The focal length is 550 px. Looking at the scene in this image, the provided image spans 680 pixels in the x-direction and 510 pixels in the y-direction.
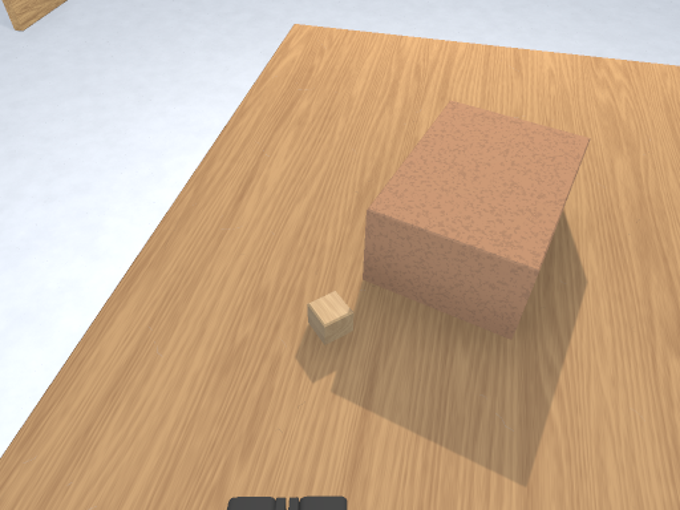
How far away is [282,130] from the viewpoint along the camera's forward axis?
441mm

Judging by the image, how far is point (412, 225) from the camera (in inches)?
11.11

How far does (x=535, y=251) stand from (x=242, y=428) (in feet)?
0.547

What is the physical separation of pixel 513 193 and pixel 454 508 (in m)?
0.163

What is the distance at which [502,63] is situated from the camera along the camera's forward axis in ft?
1.717

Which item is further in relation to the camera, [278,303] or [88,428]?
[278,303]

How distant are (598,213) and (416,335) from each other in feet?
0.555

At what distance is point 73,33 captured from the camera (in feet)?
6.309

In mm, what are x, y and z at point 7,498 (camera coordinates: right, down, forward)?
(-146, 107, 241)

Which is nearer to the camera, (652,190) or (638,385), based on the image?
(638,385)

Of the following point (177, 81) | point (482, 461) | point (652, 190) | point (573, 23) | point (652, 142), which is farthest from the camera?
point (573, 23)

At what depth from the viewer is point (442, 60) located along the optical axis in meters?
0.526

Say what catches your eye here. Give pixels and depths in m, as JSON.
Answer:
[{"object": "box", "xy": [472, 215], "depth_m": 0.287}, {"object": "block", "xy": [330, 318], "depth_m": 0.289}]

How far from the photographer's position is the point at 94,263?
116.7 cm

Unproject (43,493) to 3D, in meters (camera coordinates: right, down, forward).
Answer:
(-0.132, 0.106, 0.243)

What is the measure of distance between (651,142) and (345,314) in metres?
0.307

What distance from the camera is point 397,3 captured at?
213.0cm

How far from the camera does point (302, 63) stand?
0.520 metres
